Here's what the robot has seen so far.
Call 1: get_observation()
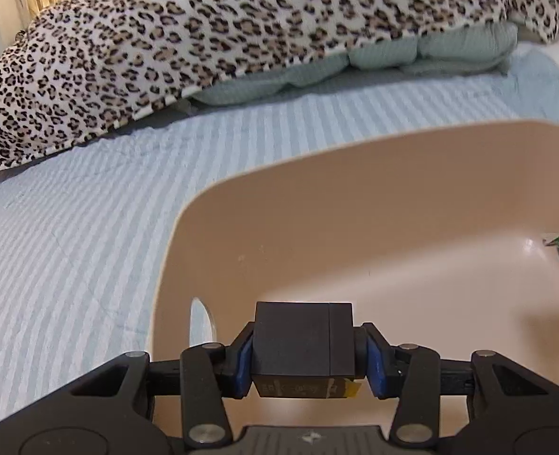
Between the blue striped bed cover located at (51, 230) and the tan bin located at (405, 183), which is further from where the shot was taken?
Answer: blue striped bed cover
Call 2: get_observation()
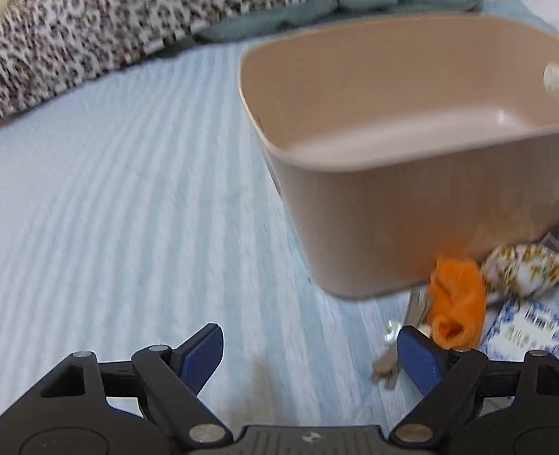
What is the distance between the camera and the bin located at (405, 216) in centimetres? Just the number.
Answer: 15.8
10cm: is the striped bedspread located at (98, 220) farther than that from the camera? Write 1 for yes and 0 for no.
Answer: 1
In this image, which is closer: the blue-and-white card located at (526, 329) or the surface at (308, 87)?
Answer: blue-and-white card located at (526, 329)
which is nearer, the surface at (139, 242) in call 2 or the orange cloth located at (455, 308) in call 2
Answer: orange cloth located at (455, 308) in call 2
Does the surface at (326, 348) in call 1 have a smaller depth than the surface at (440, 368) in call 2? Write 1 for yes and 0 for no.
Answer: 0
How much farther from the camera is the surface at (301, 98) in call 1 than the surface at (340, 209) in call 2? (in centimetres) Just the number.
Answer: 43.0
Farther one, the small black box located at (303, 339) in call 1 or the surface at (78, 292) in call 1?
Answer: surface at (78, 292) in call 1
